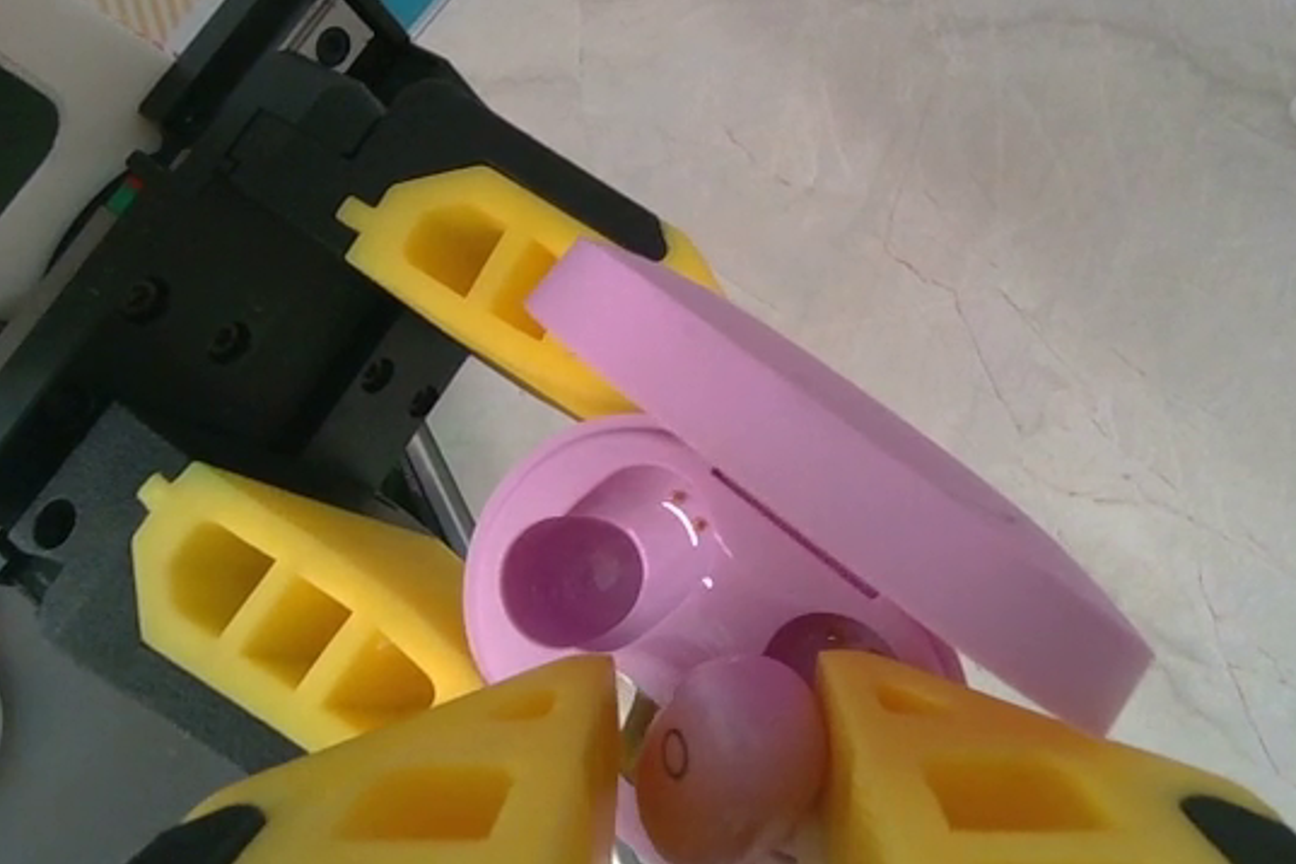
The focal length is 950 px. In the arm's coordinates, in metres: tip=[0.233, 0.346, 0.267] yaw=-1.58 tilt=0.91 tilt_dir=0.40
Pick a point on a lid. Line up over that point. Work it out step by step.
Lid: pixel (870, 493)
Going straight down, the gripper lands at: (715, 703)
Gap right in the picture ≈ 0.025 m
Gap up in the picture ≈ 0.014 m
Picture right, in the arm's axes = (cos(yaw), sin(yaw)) = (cos(-1.58), sin(-1.58)) = (-0.009, -1.000)
Picture up, in the arm's axes = (-sin(yaw), cos(yaw)) = (1.000, -0.009)
Move = gap right * picture right + gap up * picture up = 0.025 * (-0.009, -1.000) + 0.014 * (1.000, -0.009) = (0.014, -0.025) m
Goal = tip + move = (0.233, 0.346) + (0.014, -0.025) = (0.247, 0.321) m
Length of the move = sqrt(0.014^2 + (-0.025)^2) = 0.029 m
Lined up to begin with (within 0.02 m)? 0.029 >= 0.02, so no
